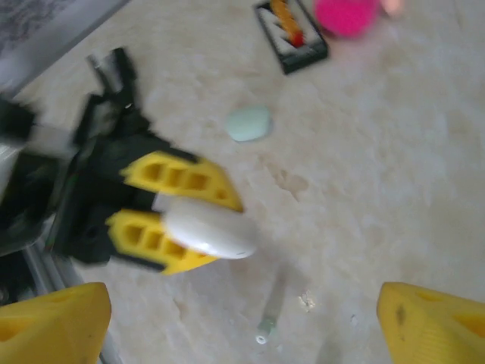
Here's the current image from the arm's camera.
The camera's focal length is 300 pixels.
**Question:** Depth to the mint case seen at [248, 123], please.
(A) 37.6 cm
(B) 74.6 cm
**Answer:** (A) 37.6 cm

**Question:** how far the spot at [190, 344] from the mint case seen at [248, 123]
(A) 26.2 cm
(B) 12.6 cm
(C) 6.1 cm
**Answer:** (A) 26.2 cm

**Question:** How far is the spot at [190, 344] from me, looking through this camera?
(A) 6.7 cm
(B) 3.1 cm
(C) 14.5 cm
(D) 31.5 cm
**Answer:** (D) 31.5 cm

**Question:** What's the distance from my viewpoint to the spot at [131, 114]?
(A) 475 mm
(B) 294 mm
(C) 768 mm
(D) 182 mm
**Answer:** (D) 182 mm

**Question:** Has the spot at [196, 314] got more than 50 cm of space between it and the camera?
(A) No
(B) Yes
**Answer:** (A) No

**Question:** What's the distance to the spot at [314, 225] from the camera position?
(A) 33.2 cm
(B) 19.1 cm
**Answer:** (A) 33.2 cm

